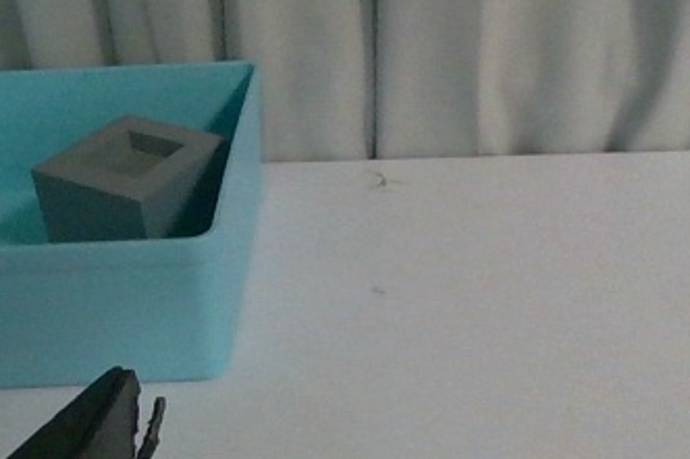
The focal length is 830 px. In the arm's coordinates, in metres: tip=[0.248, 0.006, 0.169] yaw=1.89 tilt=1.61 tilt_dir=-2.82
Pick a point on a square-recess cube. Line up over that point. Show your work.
Square-recess cube: pixel (134, 179)
Spot straight below the gripper: below the image
Error right in the image ≈ -0.160 m
Error up in the image ≈ 0.368 m
Image right, in the arm's axes = (cos(yaw), sin(yaw)) = (cos(1.89), sin(1.89)) = (-0.314, 0.949)
Image up, in the arm's axes = (-sin(yaw), cos(yaw)) = (-0.949, -0.314)
Move = error right · image right + error up · image up = -0.160 · (-0.314, 0.949) + 0.368 · (-0.949, -0.314) = (-0.299, -0.267) m
Goal = tip + move = (0.248, 0.006) + (-0.299, -0.267) = (-0.051, -0.261) m
Distance to move = √((-0.299)² + (-0.267)²) = 0.401 m
Lined up to begin with (within 0.02 m)? 0.401 ≥ 0.02, so no
